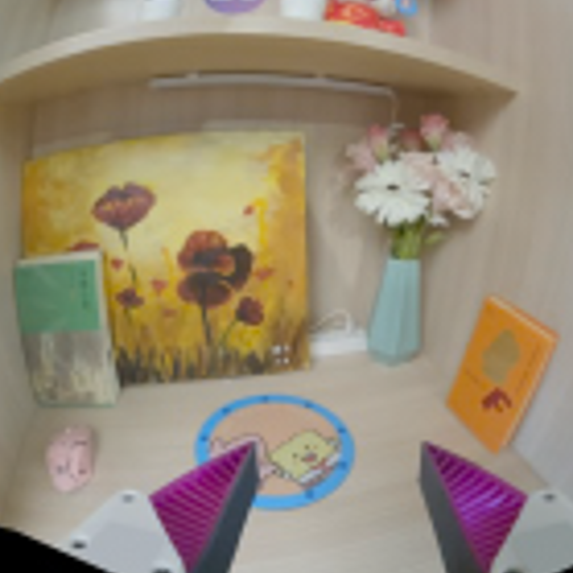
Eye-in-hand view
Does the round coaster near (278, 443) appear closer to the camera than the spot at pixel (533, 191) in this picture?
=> no
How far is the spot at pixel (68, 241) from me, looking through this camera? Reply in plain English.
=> I'd estimate 20.0 inches.
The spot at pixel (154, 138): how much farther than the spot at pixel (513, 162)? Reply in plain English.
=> Roughly 4.1 inches.
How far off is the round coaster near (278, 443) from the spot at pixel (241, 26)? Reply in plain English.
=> roughly 19.9 inches
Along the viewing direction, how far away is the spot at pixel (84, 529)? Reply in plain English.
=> Roughly 2.8 inches.
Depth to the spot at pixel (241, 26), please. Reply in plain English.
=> I'd say 11.6 inches.
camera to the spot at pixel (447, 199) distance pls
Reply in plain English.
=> About 18.4 inches from the camera.
